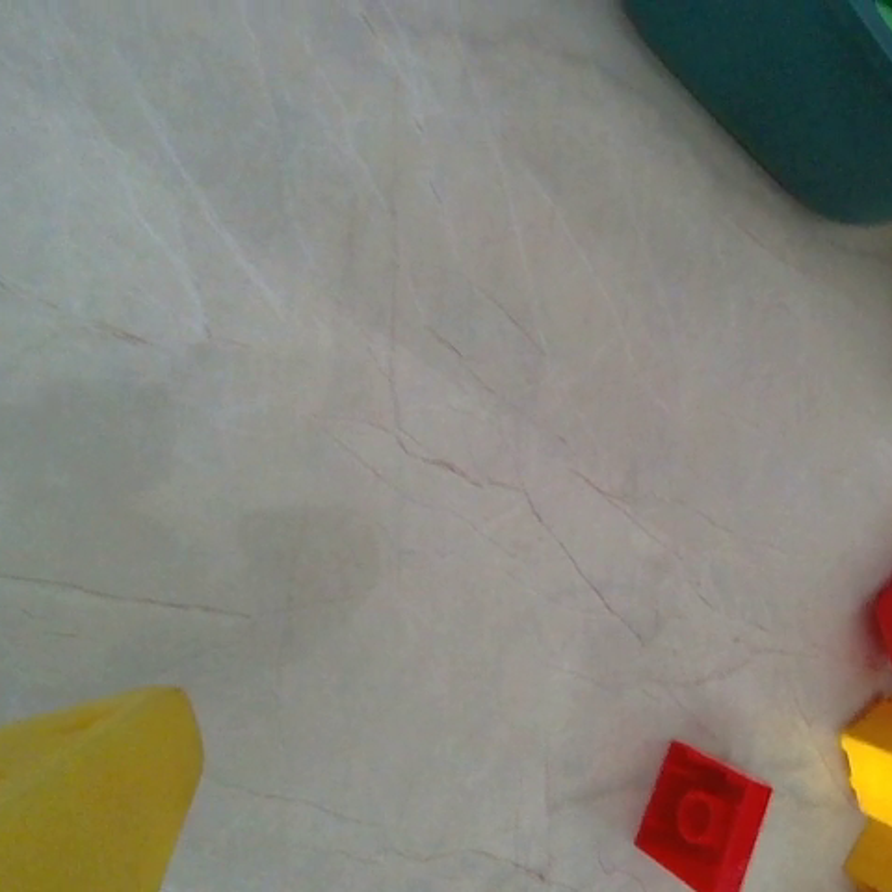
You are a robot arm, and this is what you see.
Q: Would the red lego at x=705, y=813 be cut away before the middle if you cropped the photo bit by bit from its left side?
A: no
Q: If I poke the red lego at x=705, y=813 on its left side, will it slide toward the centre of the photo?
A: no
